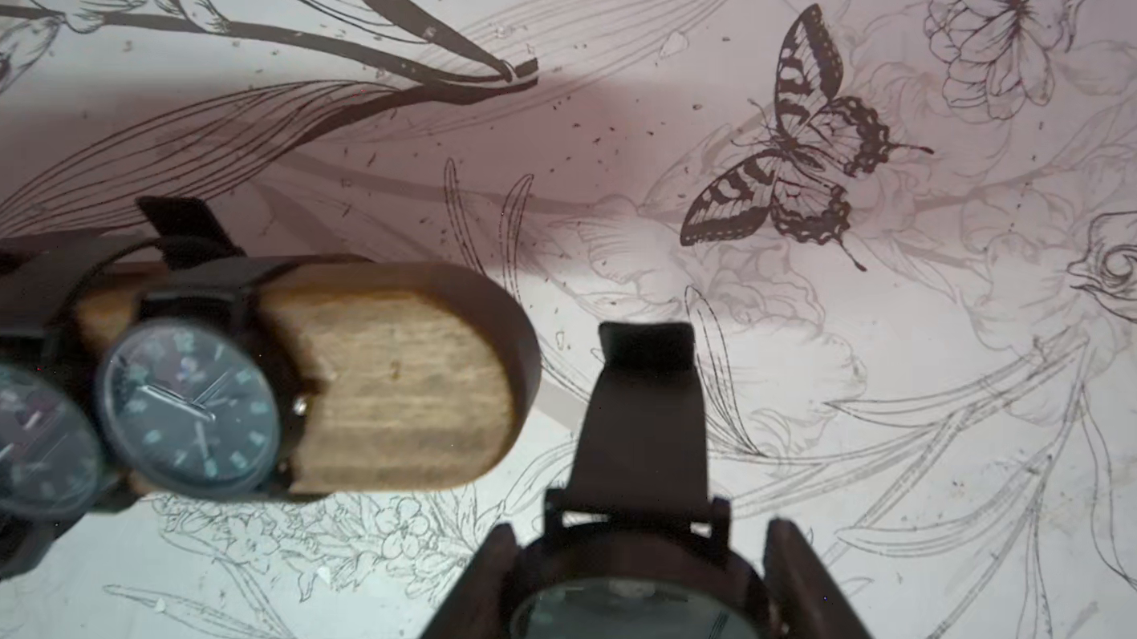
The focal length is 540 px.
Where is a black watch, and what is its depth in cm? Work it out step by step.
Pixel: (198, 388)
Edge pixels: (95, 380), (297, 376)
Size in the image = sqrt((297 - 95)^2 + (380 - 376)^2) = 202 px
Real size ≈ 4.1 cm
Depth = focal length * real size / size in the image = 540 * 4.1 / 202 = 11.0 cm
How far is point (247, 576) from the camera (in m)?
0.212
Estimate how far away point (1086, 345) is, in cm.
19.1
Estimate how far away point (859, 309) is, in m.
0.196
